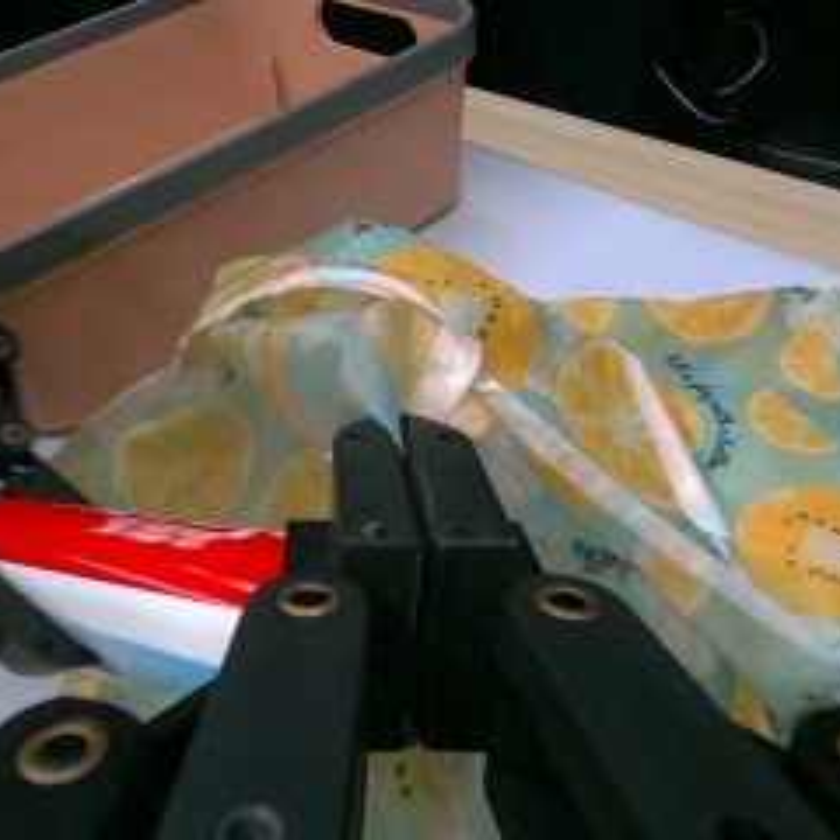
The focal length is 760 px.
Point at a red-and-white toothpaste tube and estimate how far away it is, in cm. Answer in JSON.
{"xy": [145, 582], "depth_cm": 14.1}
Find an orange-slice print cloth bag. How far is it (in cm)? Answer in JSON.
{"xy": [768, 453], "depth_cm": 24.8}
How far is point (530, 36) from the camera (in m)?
1.39
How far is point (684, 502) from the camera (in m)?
0.23
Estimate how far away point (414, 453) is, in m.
0.10
